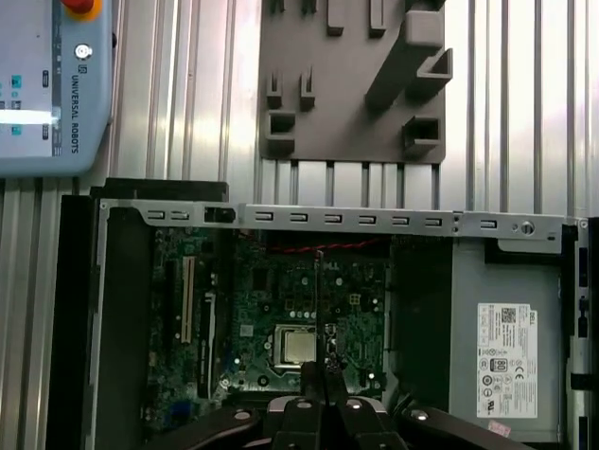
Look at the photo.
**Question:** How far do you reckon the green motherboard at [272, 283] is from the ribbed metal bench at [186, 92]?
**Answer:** 23.1cm

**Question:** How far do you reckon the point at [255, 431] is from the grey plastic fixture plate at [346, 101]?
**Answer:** 37.2cm

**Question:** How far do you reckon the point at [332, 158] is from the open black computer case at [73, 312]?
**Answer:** 28.3cm

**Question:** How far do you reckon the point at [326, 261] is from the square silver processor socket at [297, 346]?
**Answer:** 9.2cm

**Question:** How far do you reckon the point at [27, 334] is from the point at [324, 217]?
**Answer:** 36.6cm

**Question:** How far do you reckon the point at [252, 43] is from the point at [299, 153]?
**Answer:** 13.8cm

